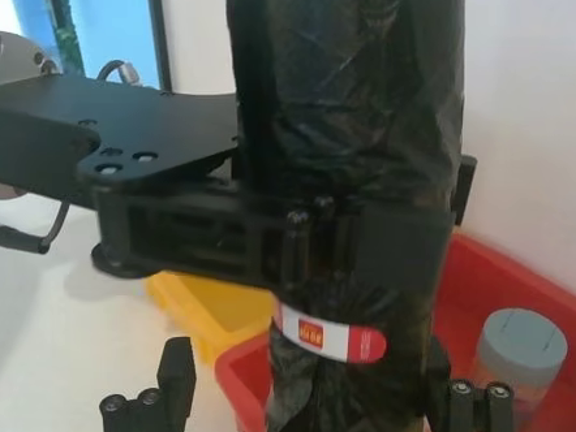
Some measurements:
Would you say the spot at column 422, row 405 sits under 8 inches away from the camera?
Yep.
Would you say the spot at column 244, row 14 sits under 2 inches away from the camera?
Nope.
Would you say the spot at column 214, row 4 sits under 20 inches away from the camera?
Nope.
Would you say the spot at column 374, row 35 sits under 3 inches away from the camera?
Nope.
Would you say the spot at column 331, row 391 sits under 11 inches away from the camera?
Yep.
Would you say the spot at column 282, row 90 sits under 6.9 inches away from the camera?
Yep.
